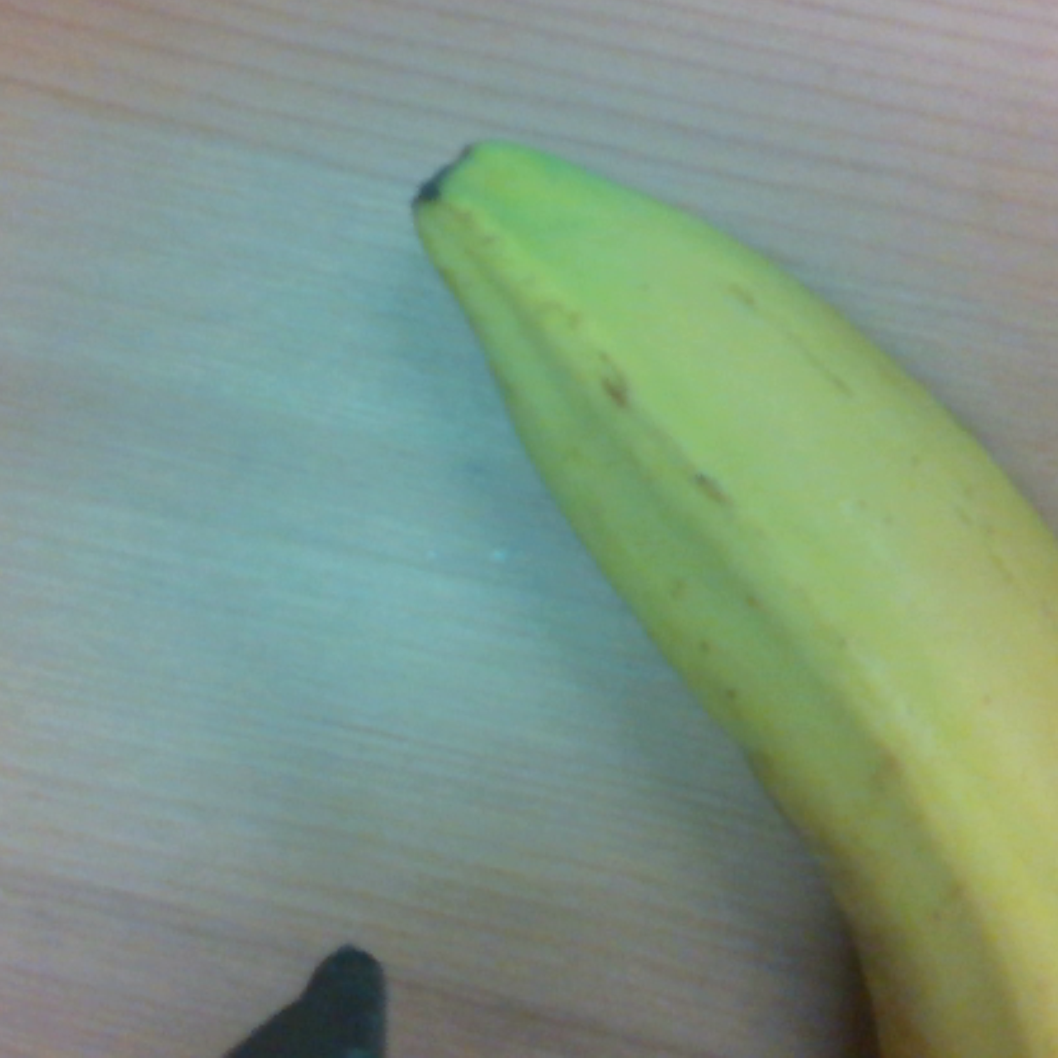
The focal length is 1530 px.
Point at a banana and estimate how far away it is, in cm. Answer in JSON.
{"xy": [825, 551], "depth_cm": 13.1}
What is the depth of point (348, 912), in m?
0.17
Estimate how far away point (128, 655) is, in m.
0.17
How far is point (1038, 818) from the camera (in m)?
0.13
